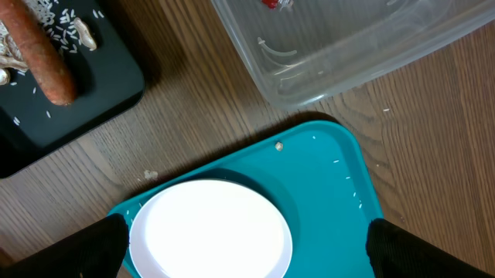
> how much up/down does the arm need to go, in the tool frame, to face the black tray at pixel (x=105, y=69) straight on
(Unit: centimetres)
2.7 up
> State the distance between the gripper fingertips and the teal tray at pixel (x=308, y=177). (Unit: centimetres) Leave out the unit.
20.0
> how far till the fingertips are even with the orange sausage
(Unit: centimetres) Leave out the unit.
14.9
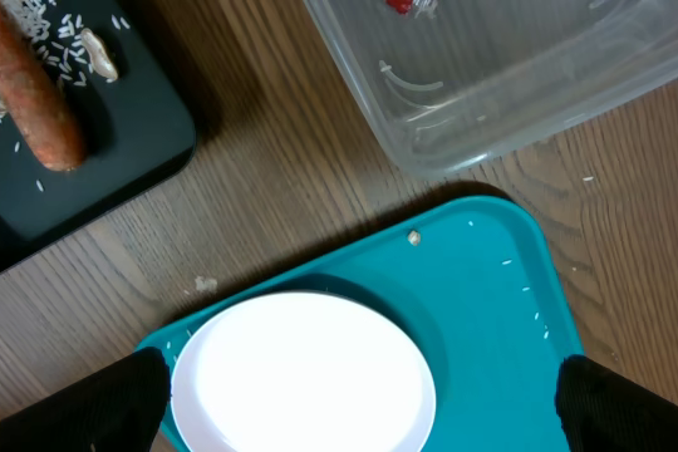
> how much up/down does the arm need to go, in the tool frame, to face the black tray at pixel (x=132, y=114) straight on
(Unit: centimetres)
2.7 up
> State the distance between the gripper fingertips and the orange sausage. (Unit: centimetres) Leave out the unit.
23.1
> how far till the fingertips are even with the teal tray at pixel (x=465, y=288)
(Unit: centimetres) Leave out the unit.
16.6
